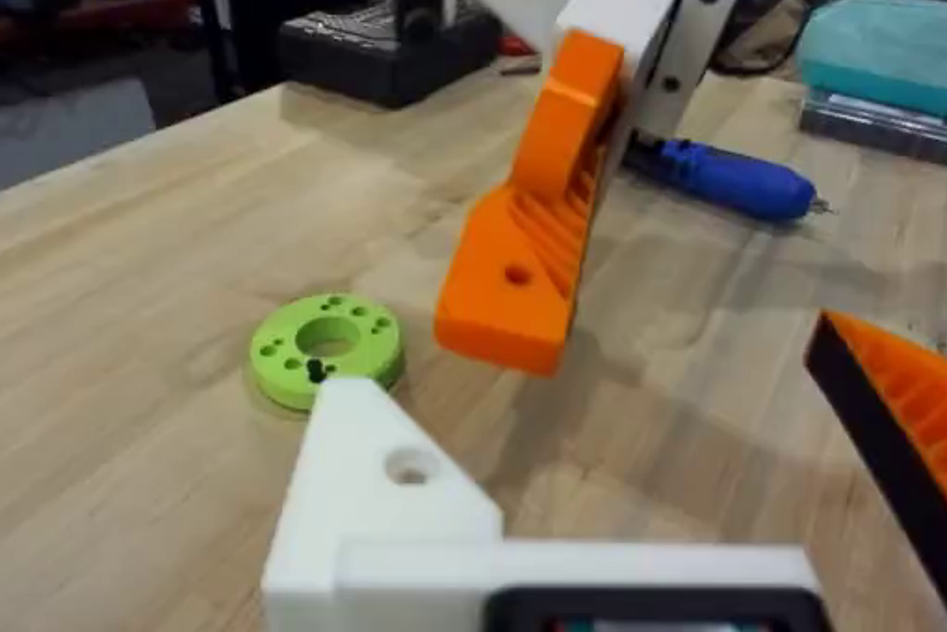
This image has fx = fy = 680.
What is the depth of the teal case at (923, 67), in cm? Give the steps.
Actual span ≈ 11.0 cm
Edge pixels: (916, 108), (937, 1)
Apparent span = sqrt((937 - 916)^2 + (108 - 1)^2) = 109 px
Depth = focal length * actual span / apparent span = 680 * 11.0 / 109 = 68.6 cm
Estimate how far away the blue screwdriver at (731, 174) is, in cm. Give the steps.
Actual span ≈ 4.3 cm
Edge pixels: (721, 205), (738, 156)
Apparent span = sqrt((738 - 721)^2 + (205 - 156)^2) = 52 px
Depth = focal length * actual span / apparent span = 680 * 4.3 / 52 = 56.2 cm
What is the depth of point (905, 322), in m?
0.480
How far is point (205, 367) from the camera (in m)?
0.408
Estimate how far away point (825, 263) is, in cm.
53.7
